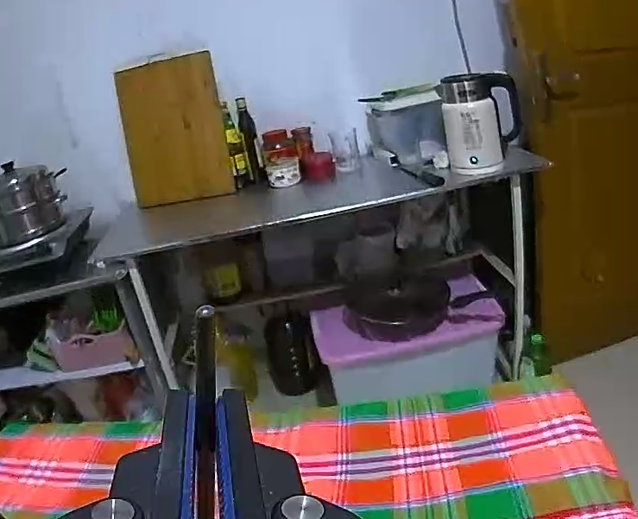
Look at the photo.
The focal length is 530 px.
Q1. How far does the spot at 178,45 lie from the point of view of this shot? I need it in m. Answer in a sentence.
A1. It's about 1.50 m away.

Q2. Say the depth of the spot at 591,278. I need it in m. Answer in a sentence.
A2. The camera is 1.56 m from the spot at 591,278.

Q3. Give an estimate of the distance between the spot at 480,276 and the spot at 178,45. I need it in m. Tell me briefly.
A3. roughly 1.18 m

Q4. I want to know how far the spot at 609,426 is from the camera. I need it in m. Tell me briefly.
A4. Estimated at 1.35 m.

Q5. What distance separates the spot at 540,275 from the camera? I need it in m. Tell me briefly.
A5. Depth: 1.52 m.

